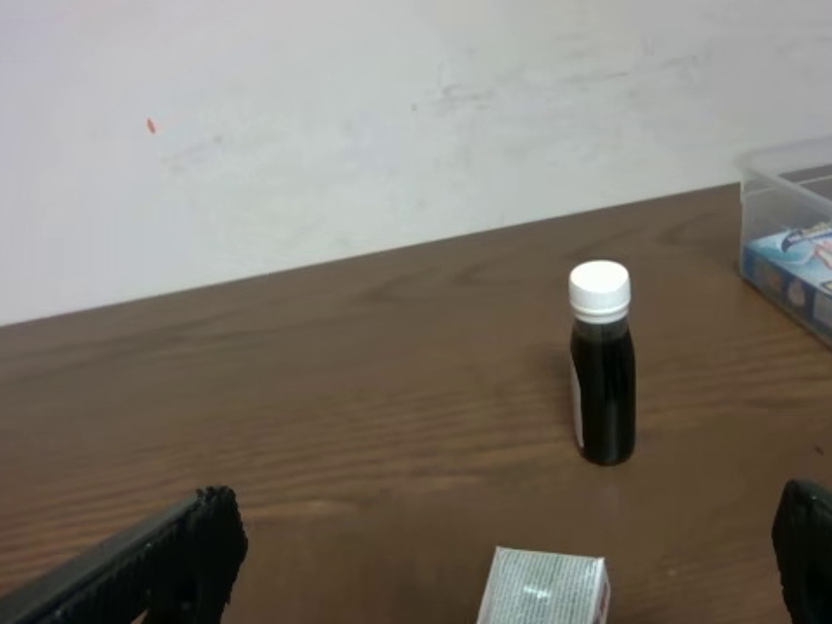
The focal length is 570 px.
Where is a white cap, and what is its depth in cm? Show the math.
Position in the image: (600, 278)
Opposite edges: (599, 260), (599, 323)
Span in pixels = 323 - 260 = 63 px
Real span ≈ 3.2 cm
Distance = focal length * real span / span in pixels = 570 * 3.2 / 63 = 29.0 cm
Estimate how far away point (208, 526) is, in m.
0.089
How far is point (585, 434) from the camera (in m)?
0.317
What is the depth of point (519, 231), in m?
0.612
